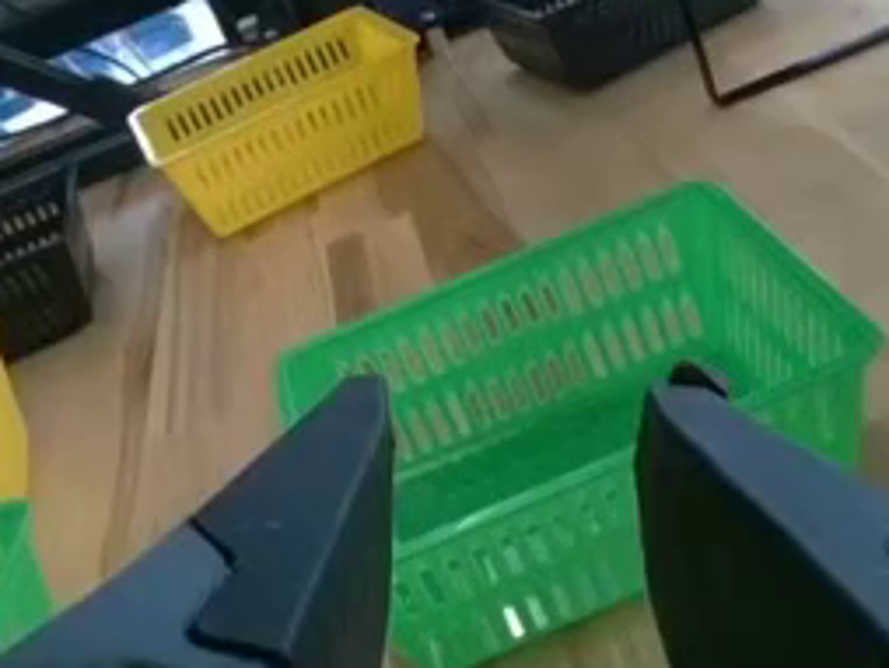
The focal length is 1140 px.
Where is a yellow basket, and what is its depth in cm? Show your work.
Position in the image: (271, 131)
Endpoints: (172, 177), (415, 60)
Size in pixels = √((415 - 172)² + (177 - 60)²) = 270 px
True size ≈ 14.1 cm
Distance from the camera = focal length · true size / size in pixels = 1140 · 14.1 / 270 = 59.5 cm
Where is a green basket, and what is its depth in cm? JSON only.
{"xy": [519, 358], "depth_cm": 37.9}
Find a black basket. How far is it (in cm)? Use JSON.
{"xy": [614, 8], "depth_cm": 60.1}
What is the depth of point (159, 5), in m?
1.154
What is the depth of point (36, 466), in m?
0.478
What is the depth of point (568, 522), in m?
0.287
